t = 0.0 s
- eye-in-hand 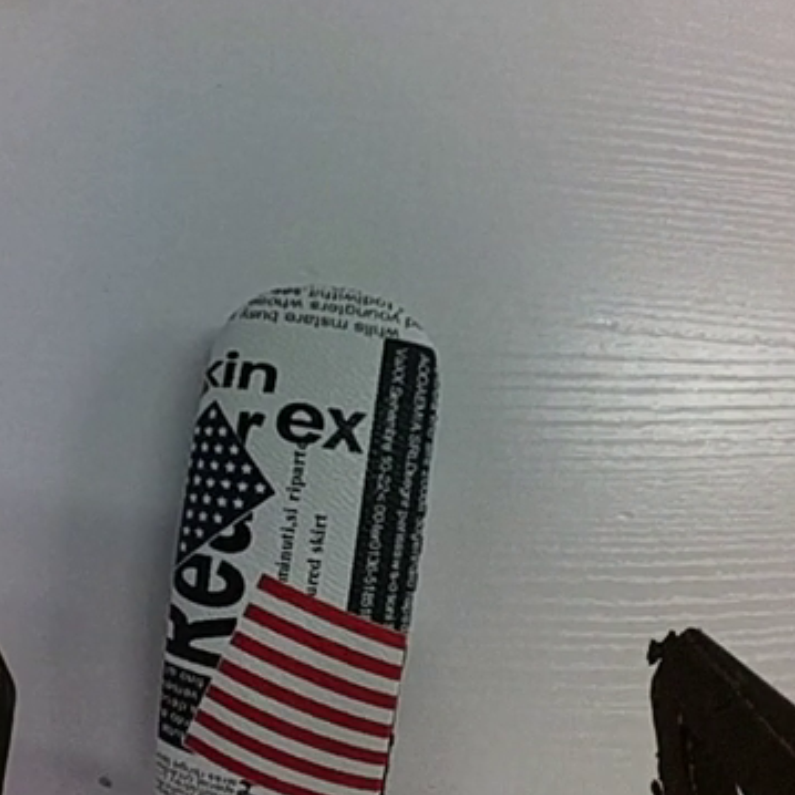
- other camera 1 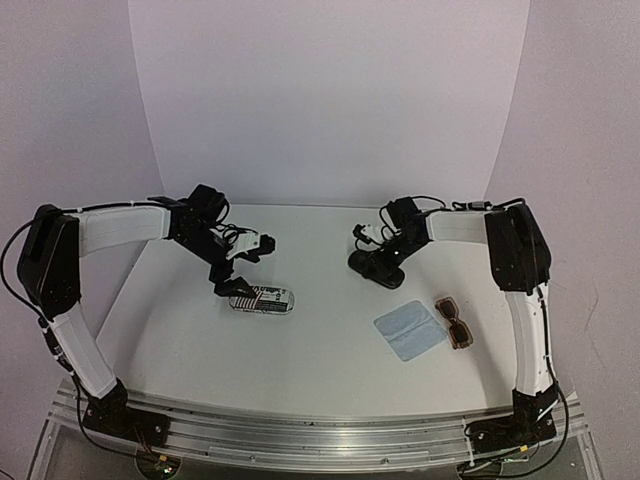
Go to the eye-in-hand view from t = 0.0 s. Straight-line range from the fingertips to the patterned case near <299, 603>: 0.080 m.
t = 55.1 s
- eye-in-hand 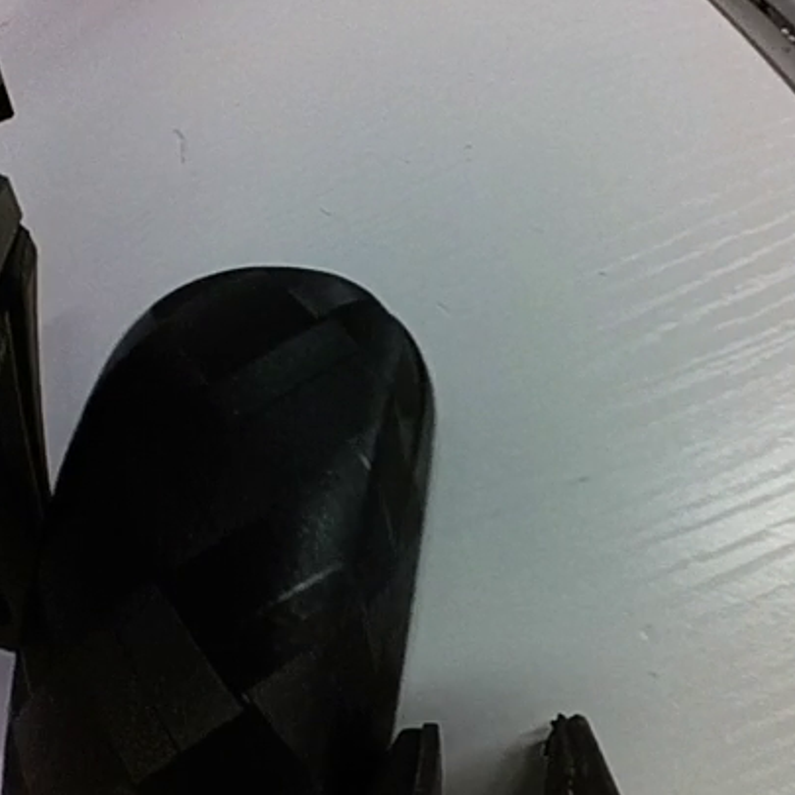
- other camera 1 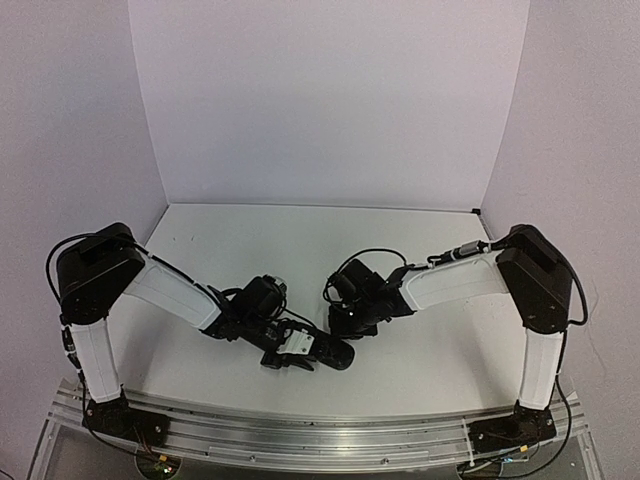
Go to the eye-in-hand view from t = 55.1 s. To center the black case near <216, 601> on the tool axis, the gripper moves 0.032 m to the left and 0.032 m up.
